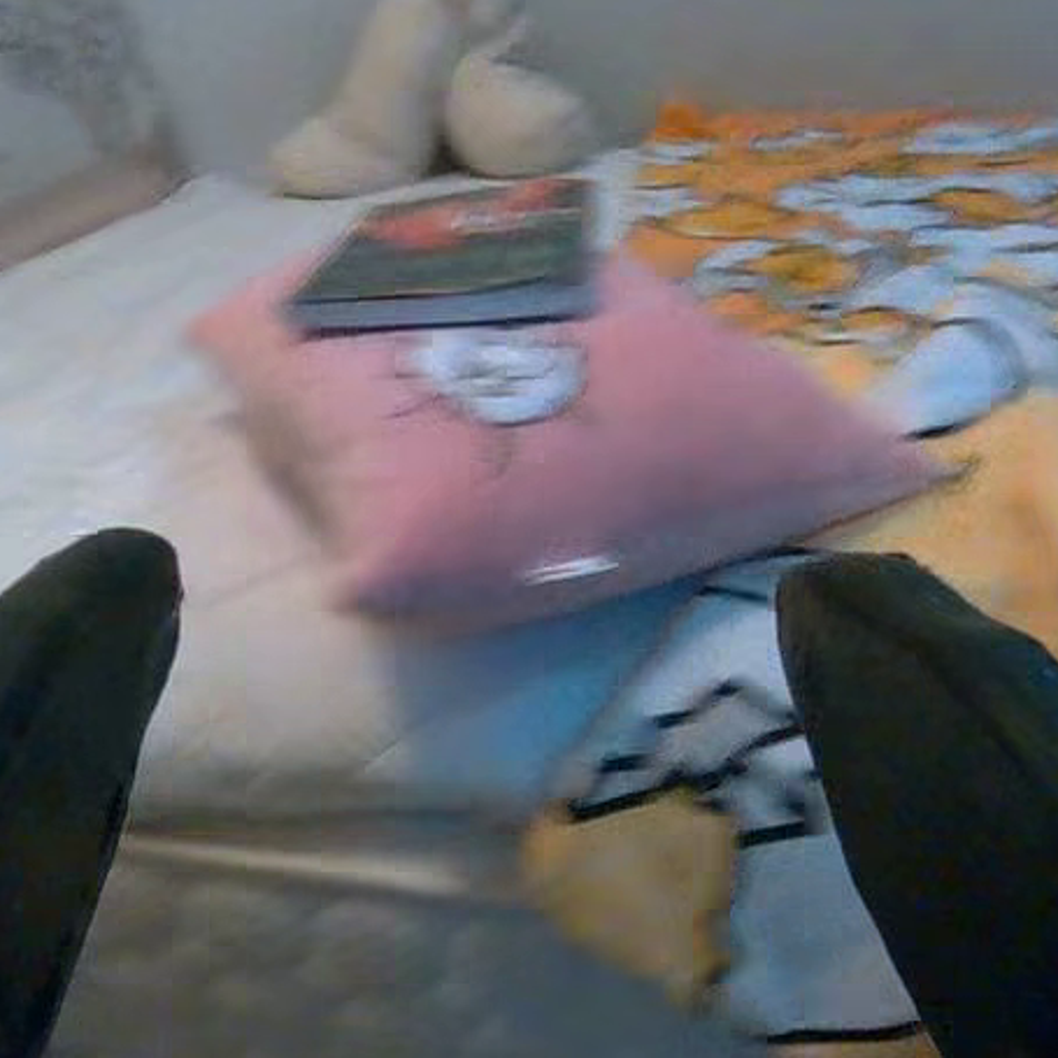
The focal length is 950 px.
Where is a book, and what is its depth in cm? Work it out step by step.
Position in the image: (480, 256)
Edge pixels: (323, 263), (590, 246)
Span in pixels = √((590 - 323)² + (263 - 246)²) = 268 px
True span ≈ 13.9 cm
Distance = focal length × true span / span in pixels = 950 × 13.9 / 268 = 49.3 cm
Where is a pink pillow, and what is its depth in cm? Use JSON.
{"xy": [531, 470], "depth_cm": 36.2}
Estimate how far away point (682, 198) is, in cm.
106.1
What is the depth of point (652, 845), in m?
0.375
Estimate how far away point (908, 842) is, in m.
0.078
